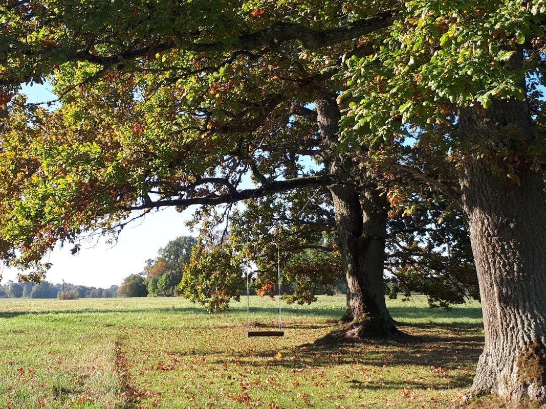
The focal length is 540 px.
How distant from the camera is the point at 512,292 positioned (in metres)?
7.37

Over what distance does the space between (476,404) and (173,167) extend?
6.49 metres

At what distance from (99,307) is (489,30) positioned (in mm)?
39766

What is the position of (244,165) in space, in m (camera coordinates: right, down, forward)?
(-0.75, -1.01, 14.01)

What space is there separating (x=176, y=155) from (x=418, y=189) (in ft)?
18.3

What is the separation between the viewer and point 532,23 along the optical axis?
610 centimetres

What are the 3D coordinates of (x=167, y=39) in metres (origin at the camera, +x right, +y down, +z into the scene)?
(-1.49, -2.31, 7.53)

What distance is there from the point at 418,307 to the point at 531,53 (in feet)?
106

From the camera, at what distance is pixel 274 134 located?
15955 mm

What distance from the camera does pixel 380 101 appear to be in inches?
248

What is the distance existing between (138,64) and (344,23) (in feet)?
12.2

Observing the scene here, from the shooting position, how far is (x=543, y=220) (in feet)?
25.0

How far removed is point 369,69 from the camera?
6643 mm

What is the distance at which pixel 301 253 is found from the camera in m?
20.4

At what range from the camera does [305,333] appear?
19.3m

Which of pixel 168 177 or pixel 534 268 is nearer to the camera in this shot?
pixel 534 268

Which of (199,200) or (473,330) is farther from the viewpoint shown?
(473,330)

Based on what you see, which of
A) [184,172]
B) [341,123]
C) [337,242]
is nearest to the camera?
[341,123]

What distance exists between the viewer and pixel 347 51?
9.35m

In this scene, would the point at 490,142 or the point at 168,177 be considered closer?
the point at 490,142

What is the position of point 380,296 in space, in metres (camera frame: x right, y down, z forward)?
(3.07, 2.67, 15.96)

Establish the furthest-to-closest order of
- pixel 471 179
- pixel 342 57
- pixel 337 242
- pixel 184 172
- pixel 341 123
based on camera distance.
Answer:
pixel 337 242 → pixel 184 172 → pixel 342 57 → pixel 471 179 → pixel 341 123

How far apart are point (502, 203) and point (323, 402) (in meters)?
3.87
